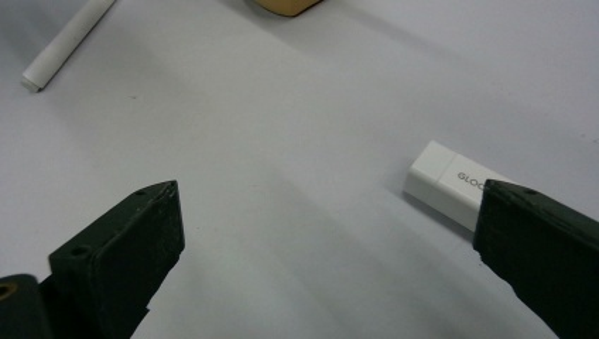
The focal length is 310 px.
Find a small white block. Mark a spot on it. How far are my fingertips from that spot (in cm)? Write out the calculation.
Where the fingertips would meet: pixel (323, 187), depth ≈ 11.2 cm
Small white block: pixel (445, 182), depth ≈ 11.9 cm
Ahead = object depth − fingertip depth = 11.9 − 11.2 = 0.7 cm
Right of the fingertips ≈ 4.8 cm
Down from the fingertips ≈ -0.1 cm
Total distance = √(ahead² + right² + down²) = √(0.7² + 4.8² + (-0.1)²) = 4.9 cm
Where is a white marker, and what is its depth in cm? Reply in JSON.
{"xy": [67, 43], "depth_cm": 21.8}
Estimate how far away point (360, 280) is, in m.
0.123
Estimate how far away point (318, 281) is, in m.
0.125
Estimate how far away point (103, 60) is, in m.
0.216
